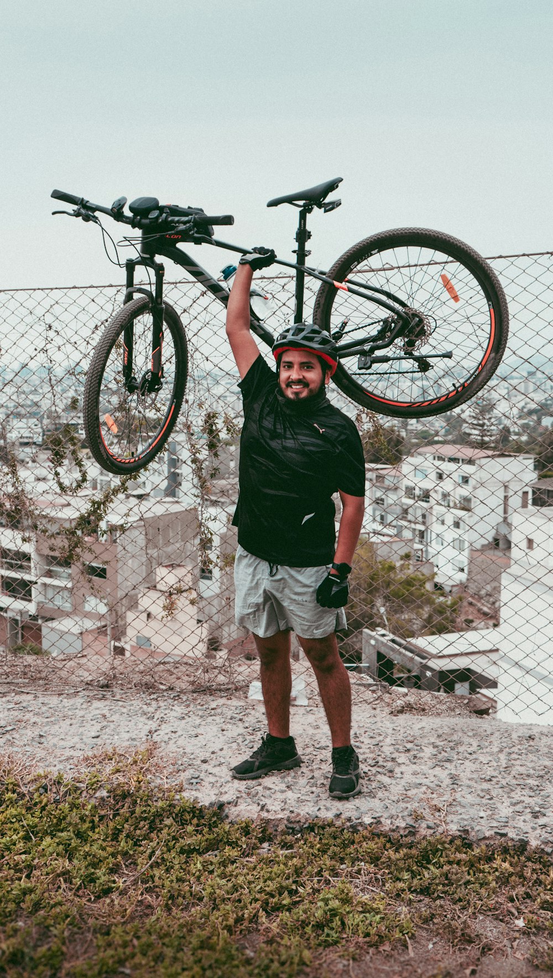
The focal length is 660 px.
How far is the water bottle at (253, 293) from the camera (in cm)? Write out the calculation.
Edge pixels: (221, 274), (262, 319)
True span ~ 32.4 cm
Span in pixels = sqrt((262 - 221)**2 + (319 - 274)**2) = 61 px
Depth = focal length * true span / span in pixels = 660 * 32.4 / 61 = 350.6 cm
